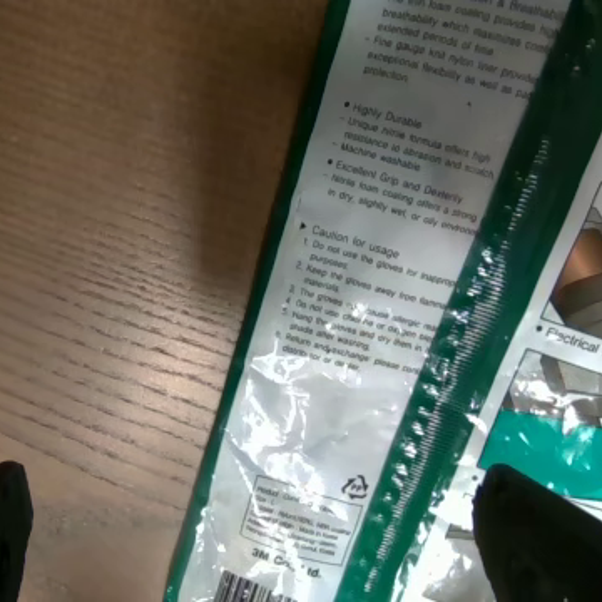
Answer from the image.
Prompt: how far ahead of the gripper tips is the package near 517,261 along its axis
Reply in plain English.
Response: 0.063 m more.

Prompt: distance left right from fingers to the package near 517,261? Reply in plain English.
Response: Just about 0.072 m right.

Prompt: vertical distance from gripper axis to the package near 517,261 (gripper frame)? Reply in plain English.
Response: It's 0.019 m up.

